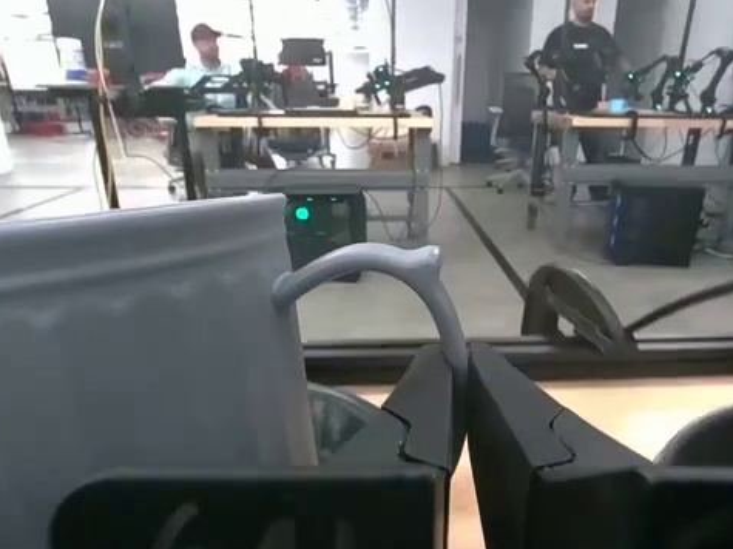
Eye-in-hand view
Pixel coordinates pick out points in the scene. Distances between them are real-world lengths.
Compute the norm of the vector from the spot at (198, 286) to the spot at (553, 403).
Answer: ~0.2 feet
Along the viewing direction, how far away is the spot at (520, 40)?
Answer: ~14.3 feet
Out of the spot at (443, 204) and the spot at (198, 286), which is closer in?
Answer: The spot at (198, 286)
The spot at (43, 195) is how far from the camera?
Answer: ~13.8 feet
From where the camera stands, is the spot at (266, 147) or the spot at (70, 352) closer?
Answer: The spot at (70, 352)
